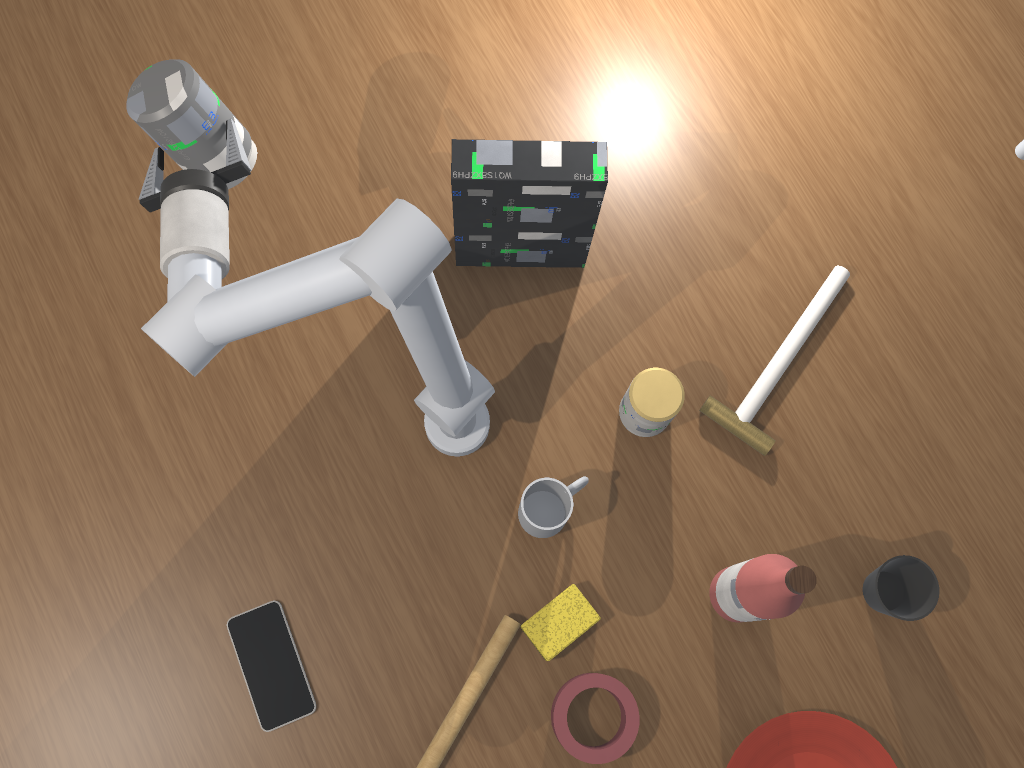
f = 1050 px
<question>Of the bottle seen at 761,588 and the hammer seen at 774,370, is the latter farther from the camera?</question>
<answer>yes</answer>
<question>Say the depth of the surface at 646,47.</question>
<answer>The camera is separated from the surface at 646,47 by 5.4 ft.</answer>
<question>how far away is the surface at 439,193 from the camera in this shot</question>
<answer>The scene depth at the surface at 439,193 is 5.1 ft.</answer>
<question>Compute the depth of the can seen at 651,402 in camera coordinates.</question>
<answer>The can seen at 651,402 lies at roughly 4.5 ft from the camera.</answer>
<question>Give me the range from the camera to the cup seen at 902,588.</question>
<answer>Along the camera's viewing axis, the cup seen at 902,588 is 4.7 ft out.</answer>
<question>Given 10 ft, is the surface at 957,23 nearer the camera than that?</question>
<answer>yes</answer>
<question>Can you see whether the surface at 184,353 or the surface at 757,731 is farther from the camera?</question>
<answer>Depth comparison of the surface at 184,353 and the surface at 757,731: the farther is the surface at 757,731.</answer>
